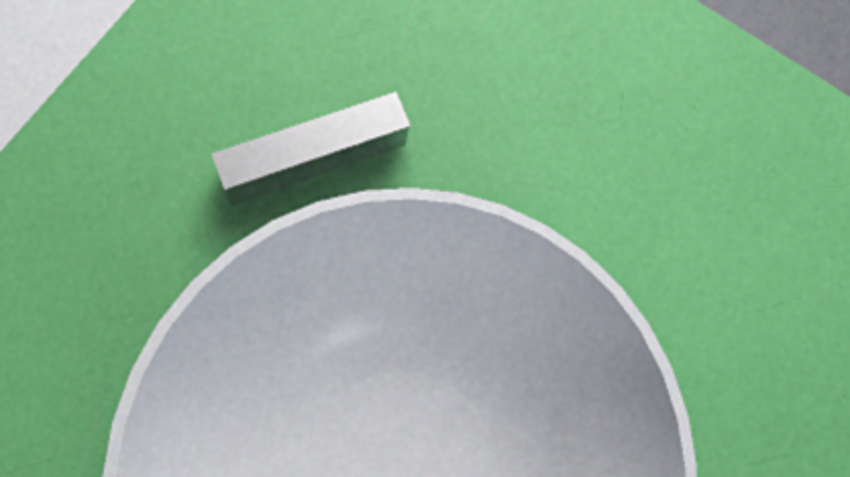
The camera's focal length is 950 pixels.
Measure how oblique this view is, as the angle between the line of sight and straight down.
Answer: 15°
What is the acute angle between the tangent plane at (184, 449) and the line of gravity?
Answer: 35°
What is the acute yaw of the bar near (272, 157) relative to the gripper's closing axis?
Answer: 22°
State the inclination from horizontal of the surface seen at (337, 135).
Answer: 1°
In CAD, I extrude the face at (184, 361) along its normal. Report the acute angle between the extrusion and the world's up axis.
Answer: 66°
